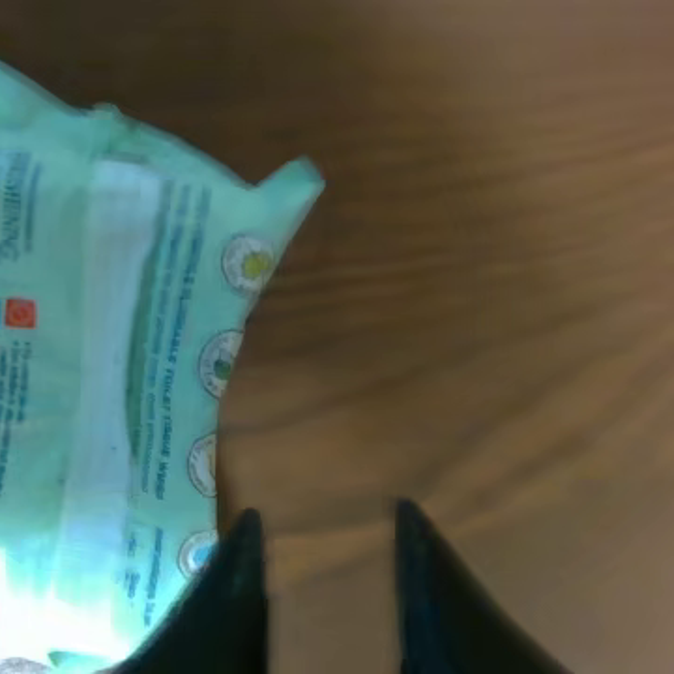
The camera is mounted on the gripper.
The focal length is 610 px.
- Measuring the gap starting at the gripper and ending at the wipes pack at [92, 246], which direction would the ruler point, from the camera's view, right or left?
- left
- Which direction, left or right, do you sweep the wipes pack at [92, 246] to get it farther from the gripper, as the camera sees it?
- left
